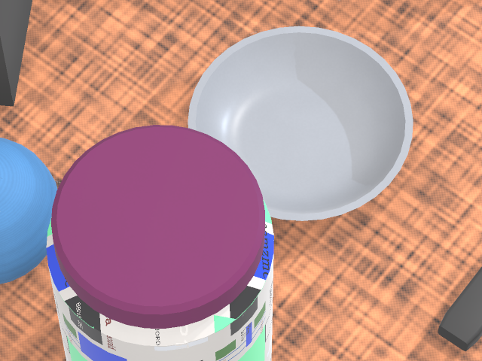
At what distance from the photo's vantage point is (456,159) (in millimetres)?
847

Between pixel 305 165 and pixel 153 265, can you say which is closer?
pixel 153 265

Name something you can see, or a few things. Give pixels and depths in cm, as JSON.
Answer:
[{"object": "jar", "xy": [162, 251], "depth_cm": 69.7}]

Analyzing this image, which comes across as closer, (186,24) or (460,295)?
(460,295)

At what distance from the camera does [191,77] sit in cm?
86.5

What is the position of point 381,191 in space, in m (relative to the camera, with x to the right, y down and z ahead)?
(0.054, 0.004, 0.819)

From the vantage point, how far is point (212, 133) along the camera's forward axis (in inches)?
33.12

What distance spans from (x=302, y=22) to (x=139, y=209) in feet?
0.648

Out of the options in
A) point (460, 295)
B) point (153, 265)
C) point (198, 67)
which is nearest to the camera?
point (153, 265)

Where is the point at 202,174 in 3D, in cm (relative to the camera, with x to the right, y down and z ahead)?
(-1.3, -0.2, 71.1)

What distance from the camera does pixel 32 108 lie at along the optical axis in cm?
85.9

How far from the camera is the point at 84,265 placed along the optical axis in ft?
2.280

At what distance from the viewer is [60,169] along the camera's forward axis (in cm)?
84.5

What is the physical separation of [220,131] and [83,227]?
154mm

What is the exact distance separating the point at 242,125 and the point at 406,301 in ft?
0.323

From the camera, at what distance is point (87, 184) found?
2.327 feet

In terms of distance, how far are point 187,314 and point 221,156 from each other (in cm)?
5.7

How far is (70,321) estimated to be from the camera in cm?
72.2
